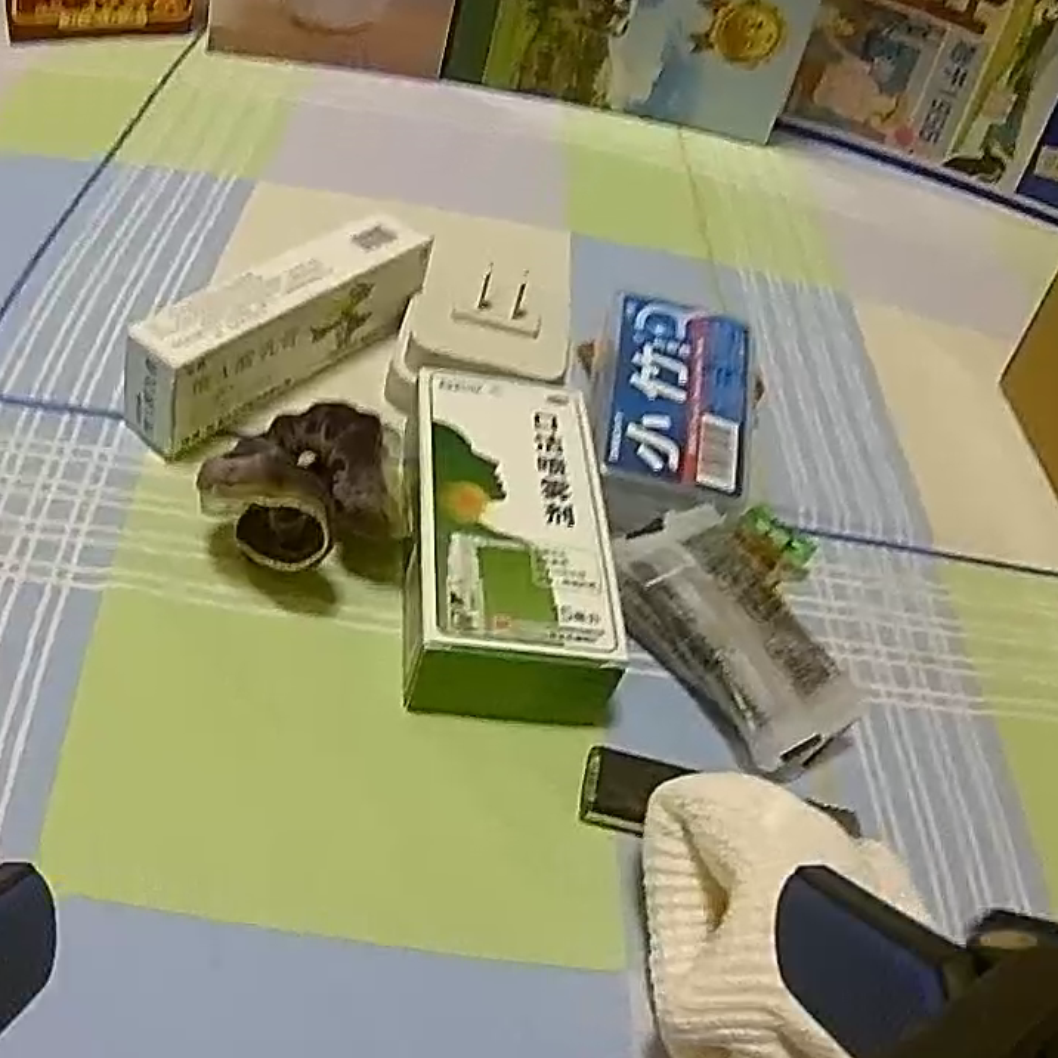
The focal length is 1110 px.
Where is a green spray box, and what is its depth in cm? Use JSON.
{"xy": [516, 633], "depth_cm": 28.6}
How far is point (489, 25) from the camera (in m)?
0.543
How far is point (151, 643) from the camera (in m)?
0.299
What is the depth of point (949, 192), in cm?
62.3
